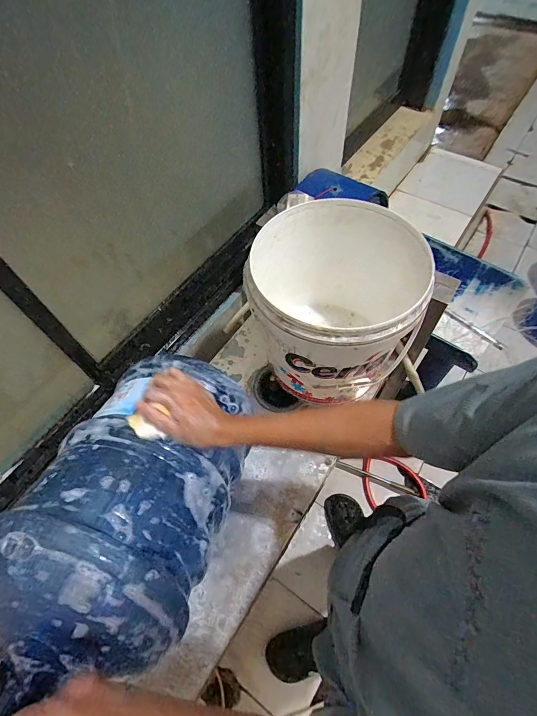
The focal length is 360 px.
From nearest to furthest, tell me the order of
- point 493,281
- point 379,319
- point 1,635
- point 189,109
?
point 1,635 → point 189,109 → point 379,319 → point 493,281

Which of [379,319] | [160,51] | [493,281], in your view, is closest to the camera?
[160,51]

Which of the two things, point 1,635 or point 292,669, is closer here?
point 1,635

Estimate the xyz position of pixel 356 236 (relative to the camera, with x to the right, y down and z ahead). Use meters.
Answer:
(0.177, -0.243, 0.730)

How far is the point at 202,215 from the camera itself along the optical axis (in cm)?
95.5

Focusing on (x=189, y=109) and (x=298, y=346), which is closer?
(x=298, y=346)

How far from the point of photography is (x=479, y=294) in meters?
0.990

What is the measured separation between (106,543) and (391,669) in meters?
0.281

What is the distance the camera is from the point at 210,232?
1.007 meters

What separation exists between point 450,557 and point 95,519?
0.342m

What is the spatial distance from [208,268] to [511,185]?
223.3 centimetres

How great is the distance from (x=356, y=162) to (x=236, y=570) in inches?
61.51

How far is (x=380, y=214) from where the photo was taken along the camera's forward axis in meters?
0.673

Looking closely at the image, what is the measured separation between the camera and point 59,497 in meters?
0.401

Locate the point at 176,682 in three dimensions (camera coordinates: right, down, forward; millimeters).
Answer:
(-144, 506, 568)

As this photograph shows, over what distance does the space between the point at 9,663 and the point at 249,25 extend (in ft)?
3.088

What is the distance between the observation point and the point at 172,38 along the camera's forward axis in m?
0.654

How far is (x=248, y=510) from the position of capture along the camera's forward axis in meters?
0.695

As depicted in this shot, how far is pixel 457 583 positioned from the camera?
267 mm

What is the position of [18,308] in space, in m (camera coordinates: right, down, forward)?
(-0.377, -0.074, 0.548)

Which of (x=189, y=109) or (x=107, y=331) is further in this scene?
(x=107, y=331)

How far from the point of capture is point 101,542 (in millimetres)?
363

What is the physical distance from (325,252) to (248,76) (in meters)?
0.370
